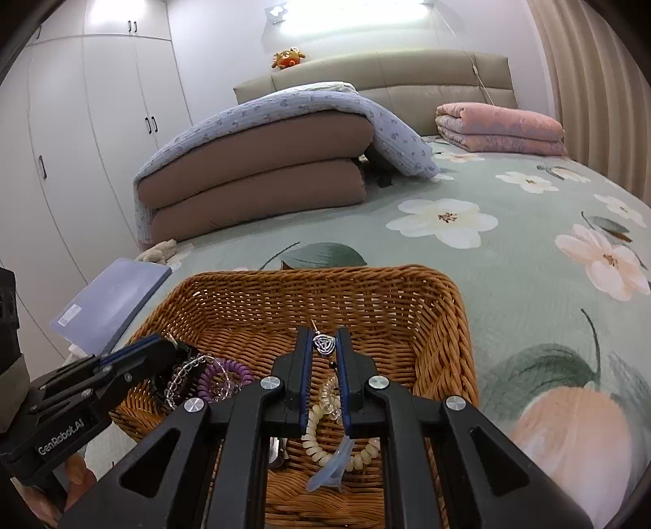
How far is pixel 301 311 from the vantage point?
0.756 ft

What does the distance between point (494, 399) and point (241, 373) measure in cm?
19.9

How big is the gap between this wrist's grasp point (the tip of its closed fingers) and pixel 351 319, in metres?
0.09

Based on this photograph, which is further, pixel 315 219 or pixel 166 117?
pixel 166 117

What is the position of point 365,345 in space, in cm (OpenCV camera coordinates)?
(3.5, 6.3, 20.5)

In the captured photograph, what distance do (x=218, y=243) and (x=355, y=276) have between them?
410 millimetres

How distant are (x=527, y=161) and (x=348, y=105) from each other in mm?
764

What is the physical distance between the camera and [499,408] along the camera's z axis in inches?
5.15

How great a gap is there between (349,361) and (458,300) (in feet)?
0.34

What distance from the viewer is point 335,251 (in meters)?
0.37

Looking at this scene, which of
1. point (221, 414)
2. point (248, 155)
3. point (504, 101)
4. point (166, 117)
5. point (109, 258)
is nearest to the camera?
point (221, 414)

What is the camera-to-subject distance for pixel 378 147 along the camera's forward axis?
513mm

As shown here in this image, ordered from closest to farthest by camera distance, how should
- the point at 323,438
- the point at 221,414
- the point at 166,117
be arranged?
the point at 221,414 < the point at 323,438 < the point at 166,117

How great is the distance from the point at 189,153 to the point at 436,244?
568 millimetres

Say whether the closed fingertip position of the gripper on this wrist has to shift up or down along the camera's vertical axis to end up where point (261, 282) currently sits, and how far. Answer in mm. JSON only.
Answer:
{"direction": "up", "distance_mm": 26}

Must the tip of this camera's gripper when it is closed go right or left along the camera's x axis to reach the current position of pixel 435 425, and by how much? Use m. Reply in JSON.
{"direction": "right", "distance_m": 0.034}

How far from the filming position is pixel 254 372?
20.2cm

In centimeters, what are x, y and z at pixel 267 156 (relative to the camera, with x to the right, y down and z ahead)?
(-12.5, -24.9, 49.3)

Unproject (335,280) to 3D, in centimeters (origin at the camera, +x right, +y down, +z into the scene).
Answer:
(1.0, 0.7, 21.2)

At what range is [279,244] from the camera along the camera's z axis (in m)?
0.44

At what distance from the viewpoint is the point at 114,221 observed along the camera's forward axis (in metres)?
0.97

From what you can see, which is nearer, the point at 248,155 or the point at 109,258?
the point at 248,155

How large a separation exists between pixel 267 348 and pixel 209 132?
508 mm

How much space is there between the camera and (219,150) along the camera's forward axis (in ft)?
1.60

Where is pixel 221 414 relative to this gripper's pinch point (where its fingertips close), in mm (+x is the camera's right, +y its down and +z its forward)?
(-35, 10, -63)

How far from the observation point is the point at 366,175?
730 millimetres

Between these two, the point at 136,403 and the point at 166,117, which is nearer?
the point at 136,403
